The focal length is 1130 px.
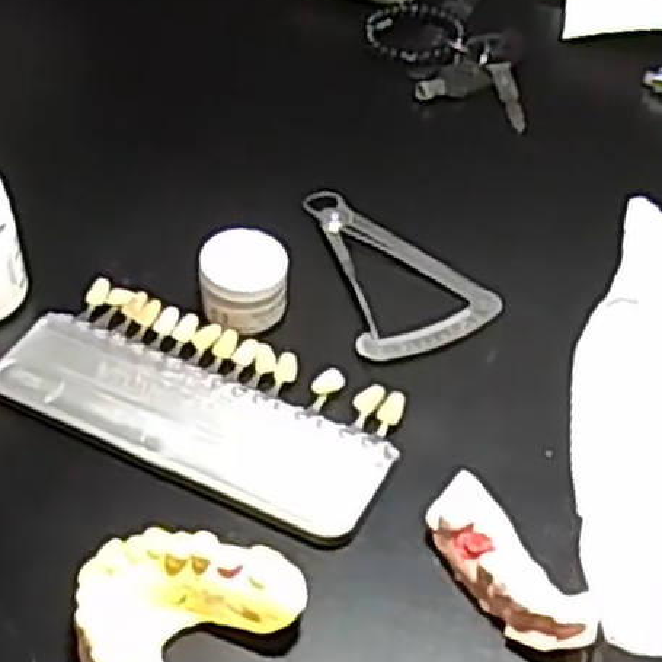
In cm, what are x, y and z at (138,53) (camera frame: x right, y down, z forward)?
(-15.1, -22.0, 87.9)

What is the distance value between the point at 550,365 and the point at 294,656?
0.150 m

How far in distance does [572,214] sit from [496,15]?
0.161m

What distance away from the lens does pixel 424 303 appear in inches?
17.65

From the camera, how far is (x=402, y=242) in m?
0.477

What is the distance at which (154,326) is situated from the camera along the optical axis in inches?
17.05

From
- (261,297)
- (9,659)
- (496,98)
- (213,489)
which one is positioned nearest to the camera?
(9,659)

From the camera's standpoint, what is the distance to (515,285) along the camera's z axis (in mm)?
458

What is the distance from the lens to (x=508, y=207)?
49.5cm

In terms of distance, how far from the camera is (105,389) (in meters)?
0.410

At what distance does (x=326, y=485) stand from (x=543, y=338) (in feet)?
0.361

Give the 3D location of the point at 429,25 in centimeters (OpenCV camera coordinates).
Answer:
(5.2, -16.0, 59.3)

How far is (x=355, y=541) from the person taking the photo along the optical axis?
0.369m

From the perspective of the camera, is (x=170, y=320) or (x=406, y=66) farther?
(x=406, y=66)

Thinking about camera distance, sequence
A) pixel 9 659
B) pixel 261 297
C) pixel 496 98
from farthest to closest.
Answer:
1. pixel 496 98
2. pixel 261 297
3. pixel 9 659

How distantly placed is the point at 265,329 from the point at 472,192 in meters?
0.129

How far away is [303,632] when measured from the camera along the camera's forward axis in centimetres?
34.9

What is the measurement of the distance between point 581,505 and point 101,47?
0.618m

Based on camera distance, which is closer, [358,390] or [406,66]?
[358,390]

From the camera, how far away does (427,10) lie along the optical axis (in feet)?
1.983

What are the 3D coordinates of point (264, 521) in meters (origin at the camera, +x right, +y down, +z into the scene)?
(-0.022, 0.062, 0.371)

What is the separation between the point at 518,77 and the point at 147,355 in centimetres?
25.4

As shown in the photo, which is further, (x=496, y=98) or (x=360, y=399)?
(x=496, y=98)
